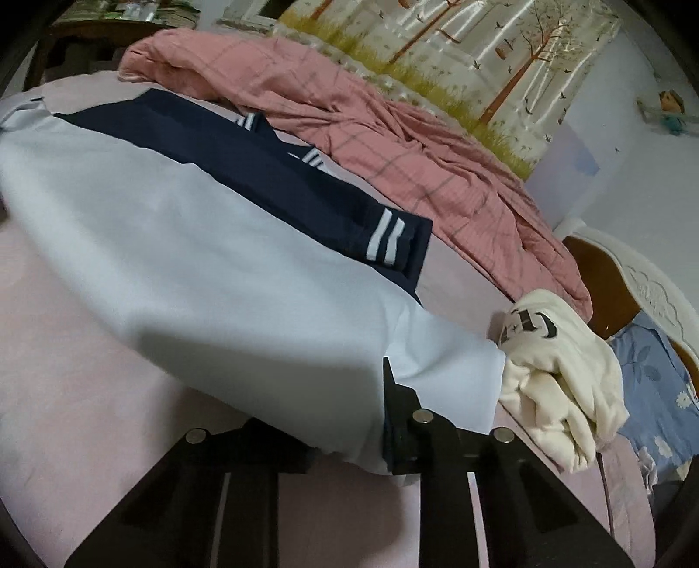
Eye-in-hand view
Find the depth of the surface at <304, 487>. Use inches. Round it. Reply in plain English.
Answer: The camera is separated from the surface at <304, 487> by 4 in.
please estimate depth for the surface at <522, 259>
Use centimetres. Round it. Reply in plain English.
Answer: In this image, the depth of the surface at <522, 259> is roughly 59 cm.
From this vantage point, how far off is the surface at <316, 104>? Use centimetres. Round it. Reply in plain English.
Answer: The distance between the lens and the surface at <316, 104> is 54 cm.
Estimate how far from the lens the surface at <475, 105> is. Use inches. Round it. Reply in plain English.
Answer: The camera is separated from the surface at <475, 105> by 33 in.
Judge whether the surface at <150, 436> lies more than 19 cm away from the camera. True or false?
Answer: false
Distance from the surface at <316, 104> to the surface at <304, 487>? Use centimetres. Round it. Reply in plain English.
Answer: The distance separating the surface at <304, 487> and the surface at <316, 104> is roughly 71 cm.
